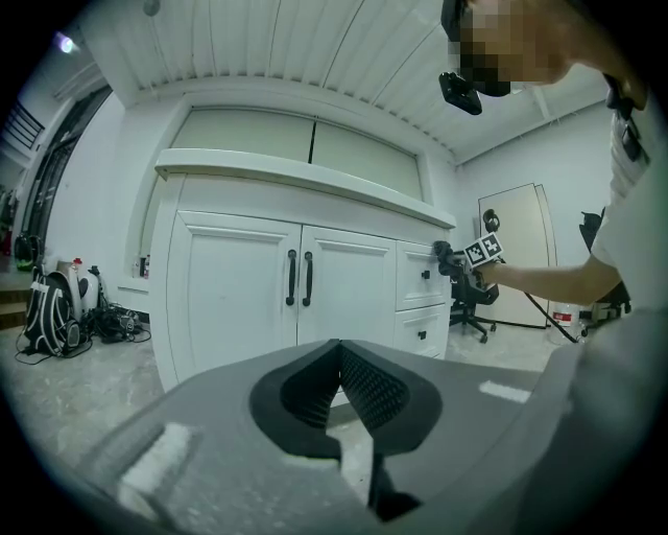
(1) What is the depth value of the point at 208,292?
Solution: 26.2 centimeters
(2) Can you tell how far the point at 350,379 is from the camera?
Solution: 8.8 centimeters
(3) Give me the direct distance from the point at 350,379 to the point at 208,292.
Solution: 31.6 centimeters
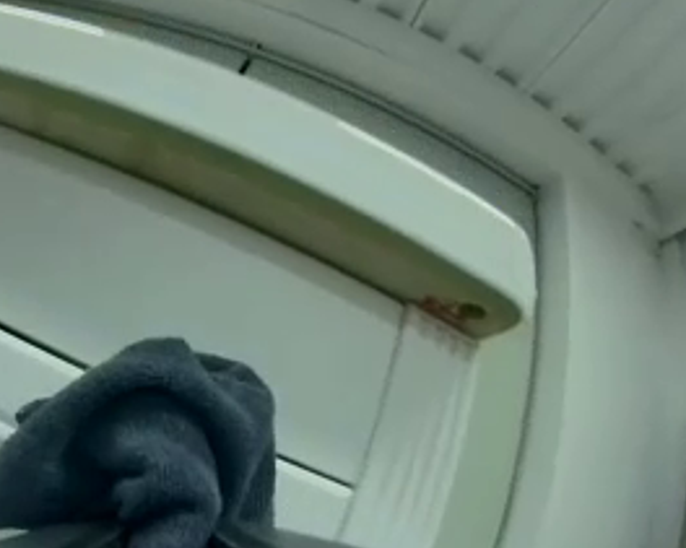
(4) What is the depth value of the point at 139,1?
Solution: 170.7 centimeters
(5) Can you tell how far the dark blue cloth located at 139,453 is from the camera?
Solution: 7.9 centimeters
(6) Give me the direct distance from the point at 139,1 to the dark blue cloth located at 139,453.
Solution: 241.1 centimeters
